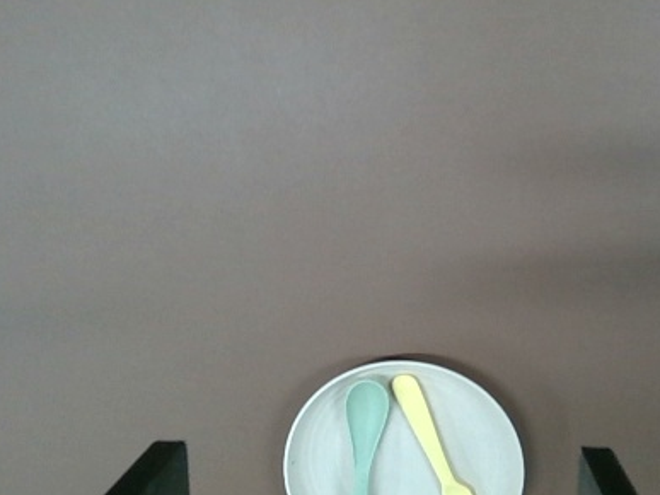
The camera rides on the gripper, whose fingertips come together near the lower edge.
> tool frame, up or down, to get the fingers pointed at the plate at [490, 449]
For pointing at the plate at [490, 449], the required vertical shift in the end effector's frame is down.
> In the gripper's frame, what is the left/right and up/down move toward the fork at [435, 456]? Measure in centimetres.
To center the fork at [435, 456] on the tool axis, the gripper moves 1.7 cm to the right and 16.0 cm down.
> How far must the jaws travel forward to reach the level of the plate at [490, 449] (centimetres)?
Along the gripper's pointing direction, the plate at [490, 449] lies ahead of the fingertips by 38.6 cm.
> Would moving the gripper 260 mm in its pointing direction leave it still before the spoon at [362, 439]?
Yes
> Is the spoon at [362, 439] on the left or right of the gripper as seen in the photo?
Relative to the gripper, the spoon at [362, 439] is on the left.
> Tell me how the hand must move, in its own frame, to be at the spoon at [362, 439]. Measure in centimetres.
Using the gripper's own axes, the move from the fingertips to the spoon at [362, 439] is 4.4 cm to the left, 14.3 cm down and 37.7 cm forward.
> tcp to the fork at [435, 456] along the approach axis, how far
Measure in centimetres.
In the gripper's forward direction, the gap from the tips to the fork at [435, 456] measures 38.2 cm.
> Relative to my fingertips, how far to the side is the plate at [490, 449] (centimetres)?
Measured sideways from the fingers, the position of the plate at [490, 449] is 6.4 cm to the right.
